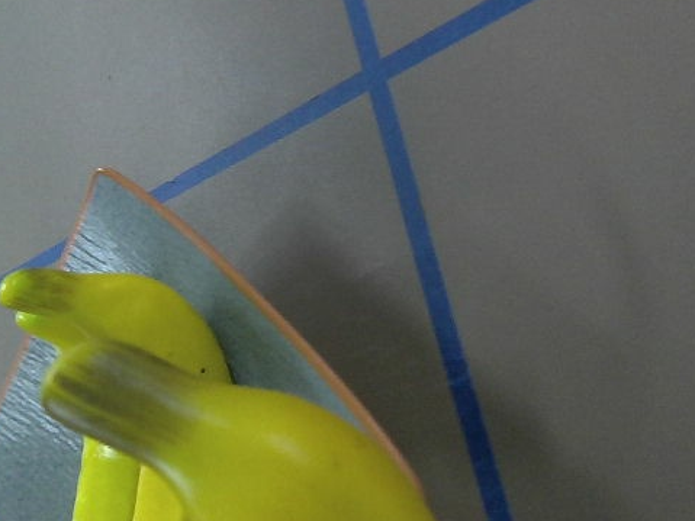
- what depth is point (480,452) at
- 0.267 m
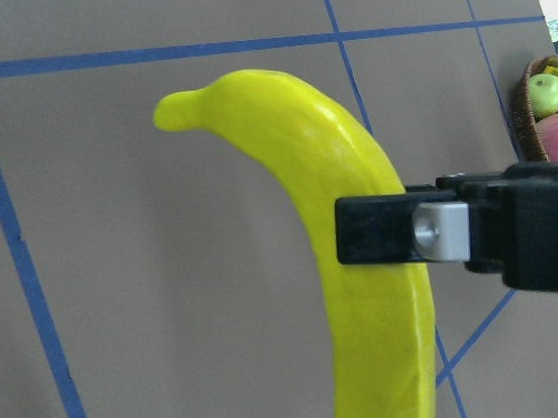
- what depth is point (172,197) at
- 0.380 m
